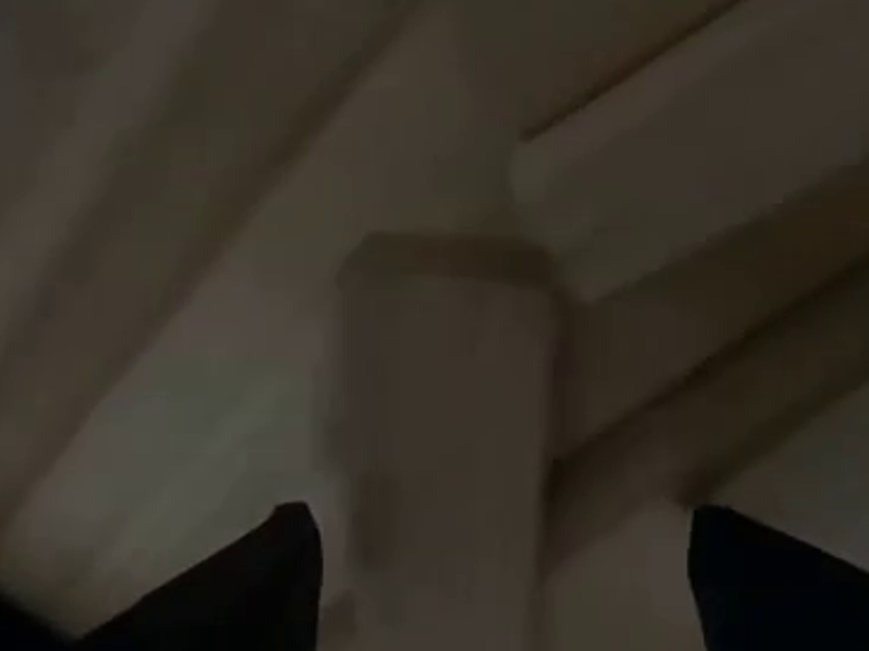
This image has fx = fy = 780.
tool tip to the wooden block @ 446,353, distance please Answer: approx. 0.029 m
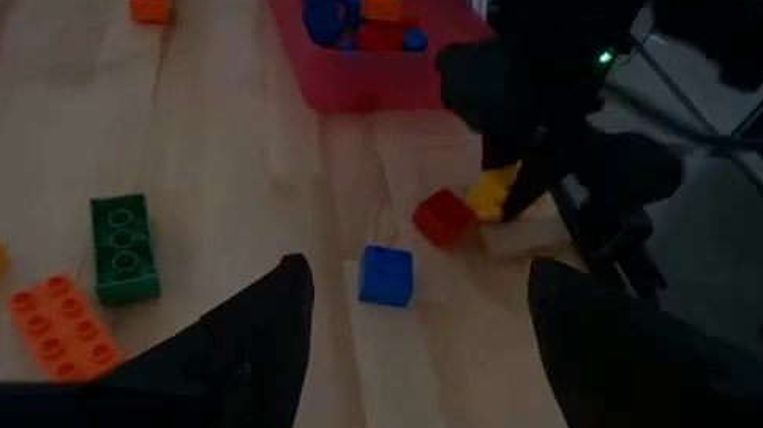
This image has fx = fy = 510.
tool tip to the wider orange brick @ 70,343, distance please Answer: approx. 0.225 m
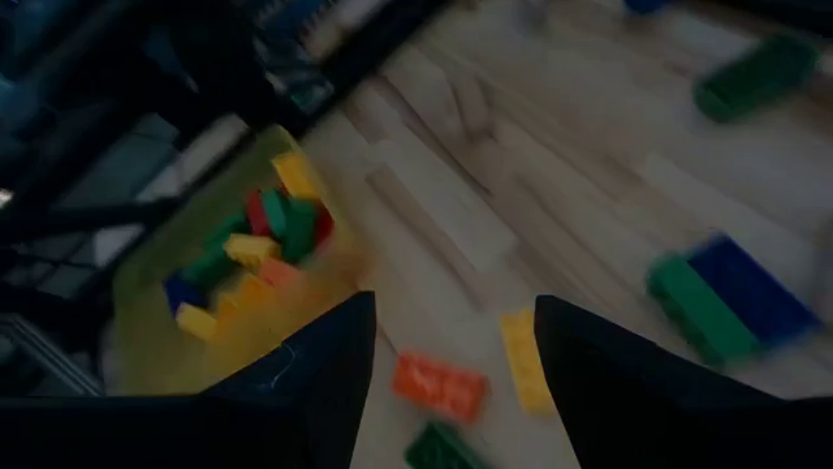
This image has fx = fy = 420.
tool tip to the green brick @ 716,332, distance please Answer: approx. 0.193 m
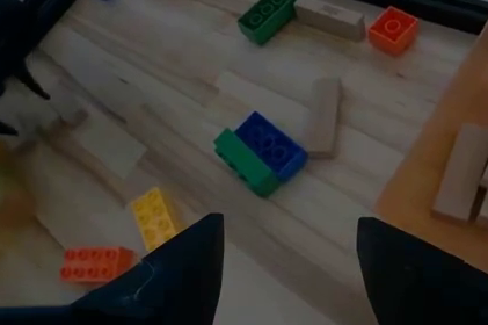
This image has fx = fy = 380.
tool tip to the green brick @ 268,16, distance please Answer: approx. 0.339 m
